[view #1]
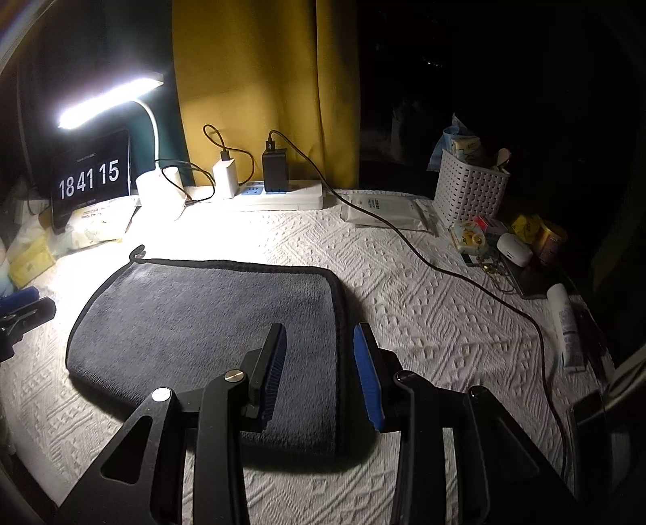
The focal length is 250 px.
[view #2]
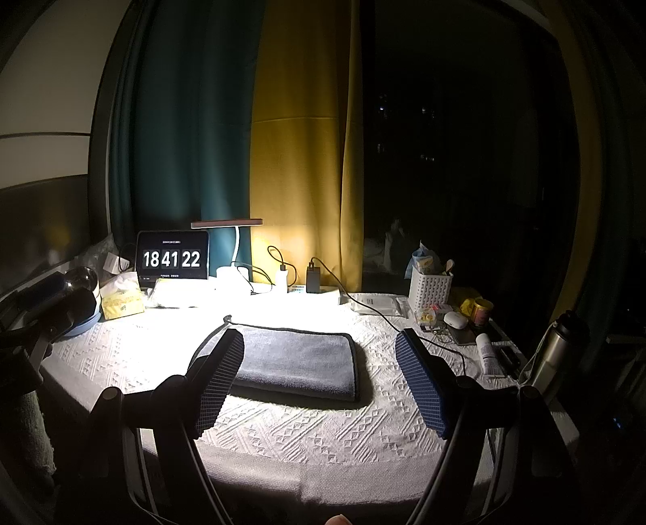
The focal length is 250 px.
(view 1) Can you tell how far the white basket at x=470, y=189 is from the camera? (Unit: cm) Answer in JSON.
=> {"result_cm": 31.5}
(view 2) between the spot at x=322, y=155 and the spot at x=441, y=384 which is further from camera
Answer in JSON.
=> {"result": "spot at x=322, y=155"}
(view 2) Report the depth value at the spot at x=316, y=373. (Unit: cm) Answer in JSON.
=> {"result_cm": 39.6}
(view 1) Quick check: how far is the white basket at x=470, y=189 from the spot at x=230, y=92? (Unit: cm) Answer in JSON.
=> {"result_cm": 41.2}
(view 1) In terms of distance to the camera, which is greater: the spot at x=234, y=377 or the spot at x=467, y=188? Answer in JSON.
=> {"result": "spot at x=467, y=188"}
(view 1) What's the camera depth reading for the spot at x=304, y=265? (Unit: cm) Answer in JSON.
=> {"result_cm": 28.6}
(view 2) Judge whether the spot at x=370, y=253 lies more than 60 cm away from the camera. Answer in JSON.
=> {"result": true}
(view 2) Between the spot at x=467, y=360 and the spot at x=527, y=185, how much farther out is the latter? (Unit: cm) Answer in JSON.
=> {"result_cm": 23.3}
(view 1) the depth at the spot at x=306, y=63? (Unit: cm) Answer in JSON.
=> {"result_cm": 28.0}
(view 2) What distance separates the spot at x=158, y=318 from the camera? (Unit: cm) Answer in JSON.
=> {"result_cm": 51.0}
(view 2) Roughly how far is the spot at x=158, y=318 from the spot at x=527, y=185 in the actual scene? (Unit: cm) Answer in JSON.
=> {"result_cm": 126.7}
